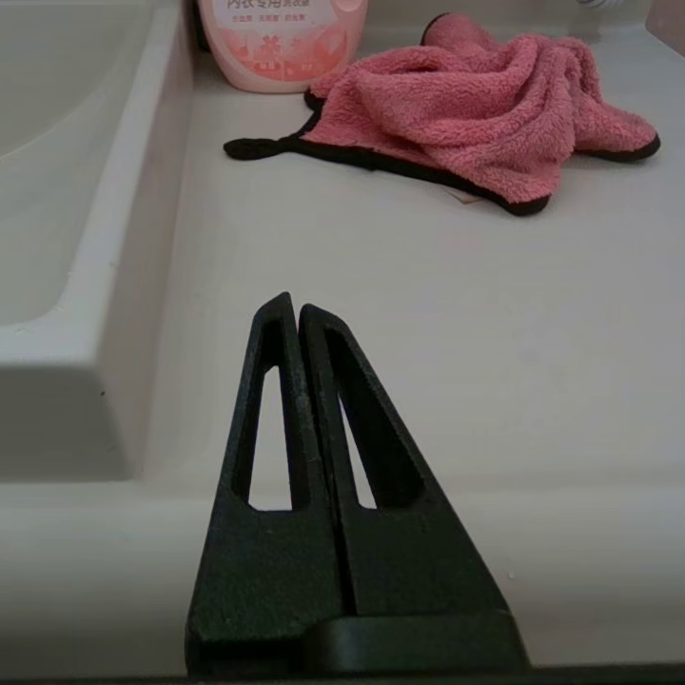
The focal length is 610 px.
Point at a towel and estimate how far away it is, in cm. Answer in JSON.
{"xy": [473, 105], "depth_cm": 30.0}
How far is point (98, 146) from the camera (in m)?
0.37
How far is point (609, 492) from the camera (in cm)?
19.0
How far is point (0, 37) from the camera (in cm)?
39.1
